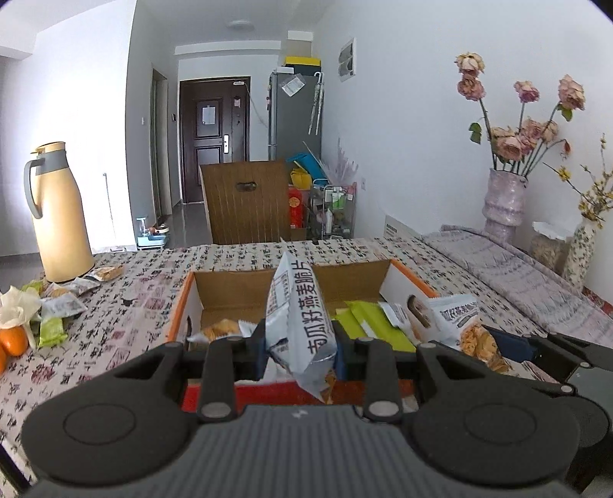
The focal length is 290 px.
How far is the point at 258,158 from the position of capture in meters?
4.521

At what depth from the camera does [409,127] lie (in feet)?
4.327

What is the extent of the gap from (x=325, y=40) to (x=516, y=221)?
113.98 inches

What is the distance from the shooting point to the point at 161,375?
0.228 feet

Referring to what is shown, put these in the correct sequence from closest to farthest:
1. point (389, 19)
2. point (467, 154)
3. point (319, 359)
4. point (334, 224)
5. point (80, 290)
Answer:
point (319, 359) < point (80, 290) < point (467, 154) < point (389, 19) < point (334, 224)

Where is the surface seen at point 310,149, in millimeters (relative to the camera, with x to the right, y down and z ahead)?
(103, -1178, 3005)

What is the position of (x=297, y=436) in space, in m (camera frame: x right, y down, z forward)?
(-0.001, 0.037, 0.051)

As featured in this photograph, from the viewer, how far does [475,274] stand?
560 millimetres

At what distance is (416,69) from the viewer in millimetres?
1141

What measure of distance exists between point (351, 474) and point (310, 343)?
67 mm

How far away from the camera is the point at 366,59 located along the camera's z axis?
1.646 meters

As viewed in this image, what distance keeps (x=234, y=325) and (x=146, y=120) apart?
3313 mm

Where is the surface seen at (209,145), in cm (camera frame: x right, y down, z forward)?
(-150.7, -182.4, 431.8)

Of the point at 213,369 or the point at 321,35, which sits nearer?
the point at 213,369

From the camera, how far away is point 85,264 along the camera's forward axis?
0.525m

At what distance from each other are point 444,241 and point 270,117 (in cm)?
266.7

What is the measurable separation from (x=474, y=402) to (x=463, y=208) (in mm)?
1157

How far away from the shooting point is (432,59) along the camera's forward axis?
99.6 centimetres

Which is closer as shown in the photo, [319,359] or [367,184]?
[319,359]

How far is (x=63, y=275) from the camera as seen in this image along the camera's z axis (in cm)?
47.8

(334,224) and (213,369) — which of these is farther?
(334,224)

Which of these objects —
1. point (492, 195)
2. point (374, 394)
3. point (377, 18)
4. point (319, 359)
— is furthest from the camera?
point (377, 18)

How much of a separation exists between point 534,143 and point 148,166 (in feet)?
11.425
